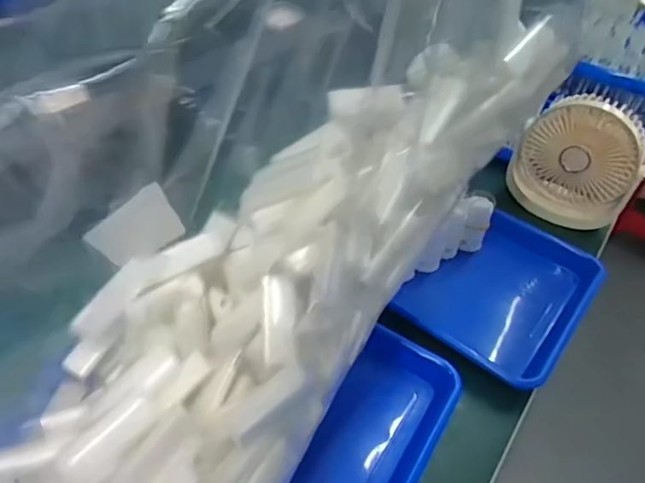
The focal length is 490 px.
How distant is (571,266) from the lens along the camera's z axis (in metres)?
0.62

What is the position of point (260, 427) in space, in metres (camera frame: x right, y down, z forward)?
(-0.035, 0.105, 0.268)

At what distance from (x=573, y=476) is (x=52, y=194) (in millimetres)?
1878

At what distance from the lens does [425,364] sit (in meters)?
0.47

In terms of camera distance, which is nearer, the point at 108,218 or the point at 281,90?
the point at 108,218

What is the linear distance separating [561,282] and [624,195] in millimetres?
129

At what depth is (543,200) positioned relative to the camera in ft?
2.32

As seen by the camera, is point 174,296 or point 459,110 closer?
point 174,296

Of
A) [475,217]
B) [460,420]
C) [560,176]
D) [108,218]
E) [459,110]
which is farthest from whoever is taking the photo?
[560,176]

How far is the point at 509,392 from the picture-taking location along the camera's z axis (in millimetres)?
462

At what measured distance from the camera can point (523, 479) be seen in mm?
1641

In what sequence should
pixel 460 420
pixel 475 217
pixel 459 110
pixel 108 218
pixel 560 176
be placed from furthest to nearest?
1. pixel 560 176
2. pixel 475 217
3. pixel 460 420
4. pixel 459 110
5. pixel 108 218

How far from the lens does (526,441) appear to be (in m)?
1.63

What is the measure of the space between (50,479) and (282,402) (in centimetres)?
13.5

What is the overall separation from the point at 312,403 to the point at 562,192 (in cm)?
55.4

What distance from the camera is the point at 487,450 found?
432mm

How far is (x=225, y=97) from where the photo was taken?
29.2cm

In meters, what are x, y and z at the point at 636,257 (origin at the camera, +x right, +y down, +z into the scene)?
(1.184, 0.060, 1.806)

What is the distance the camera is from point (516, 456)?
1629 millimetres

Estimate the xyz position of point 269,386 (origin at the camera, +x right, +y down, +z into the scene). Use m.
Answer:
(-0.031, 0.084, 0.278)

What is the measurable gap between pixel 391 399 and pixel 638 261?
1.77 metres

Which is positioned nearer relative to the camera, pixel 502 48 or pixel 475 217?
pixel 502 48

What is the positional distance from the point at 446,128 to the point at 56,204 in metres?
0.26
